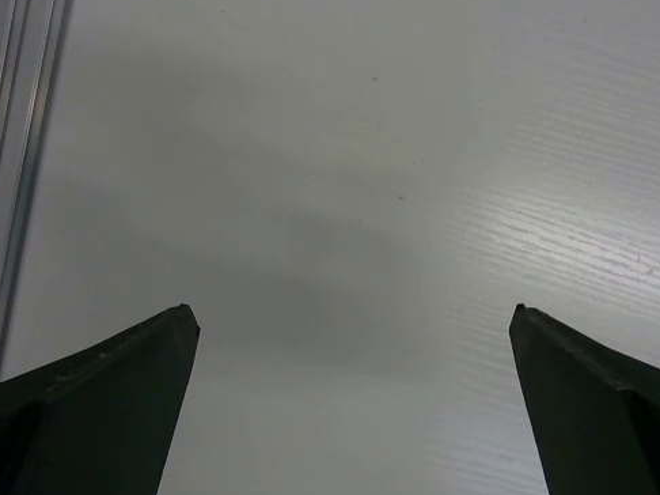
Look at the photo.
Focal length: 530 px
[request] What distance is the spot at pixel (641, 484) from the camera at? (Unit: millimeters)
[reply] 74
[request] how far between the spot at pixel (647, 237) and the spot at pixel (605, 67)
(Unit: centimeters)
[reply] 7.7
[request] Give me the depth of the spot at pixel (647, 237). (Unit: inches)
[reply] 8.9
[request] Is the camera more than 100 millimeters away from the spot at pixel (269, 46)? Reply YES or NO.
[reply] YES
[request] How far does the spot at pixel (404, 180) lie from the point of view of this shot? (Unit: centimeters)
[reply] 23.4
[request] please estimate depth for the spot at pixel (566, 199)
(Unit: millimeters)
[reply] 228
